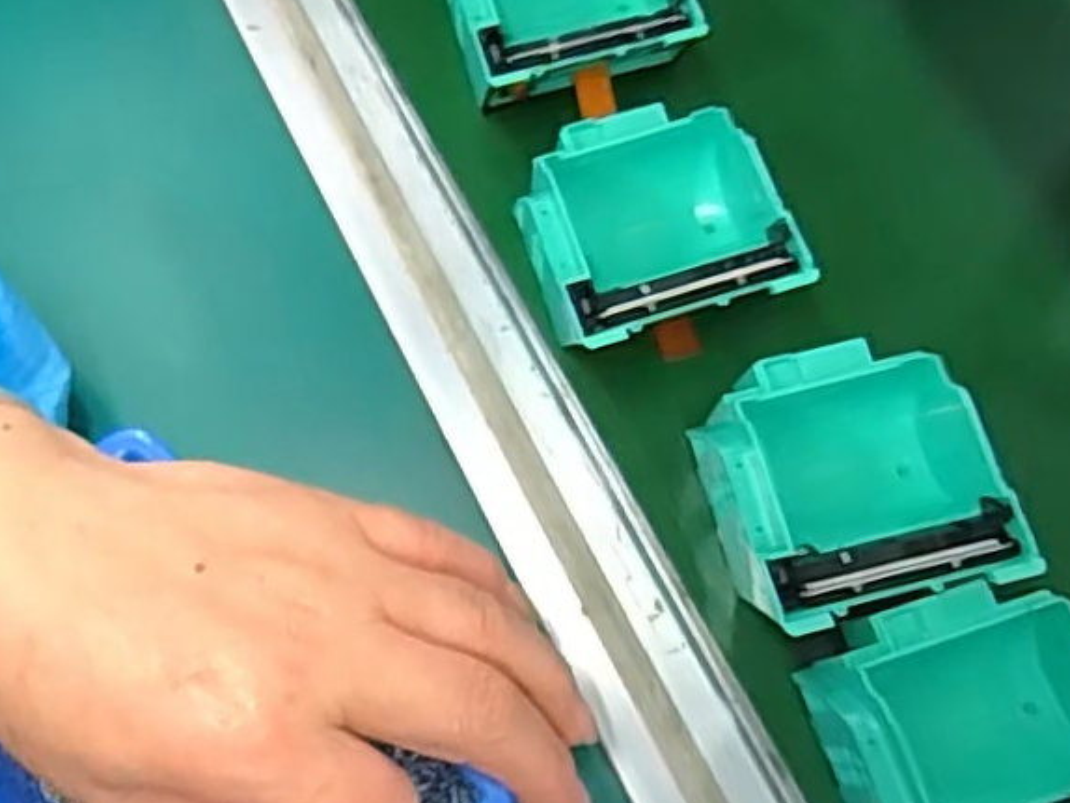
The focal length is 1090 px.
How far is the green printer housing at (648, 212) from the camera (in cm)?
34.8
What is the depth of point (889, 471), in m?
0.30
